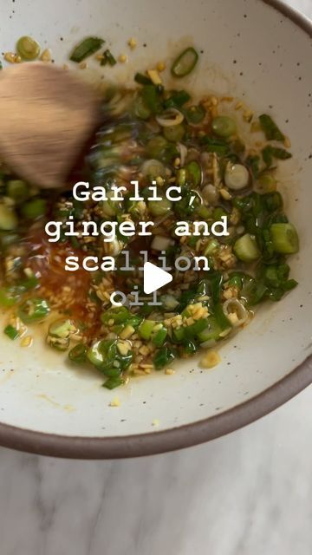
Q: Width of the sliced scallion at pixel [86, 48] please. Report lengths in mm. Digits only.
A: 7
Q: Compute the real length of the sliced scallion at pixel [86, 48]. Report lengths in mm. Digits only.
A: 16
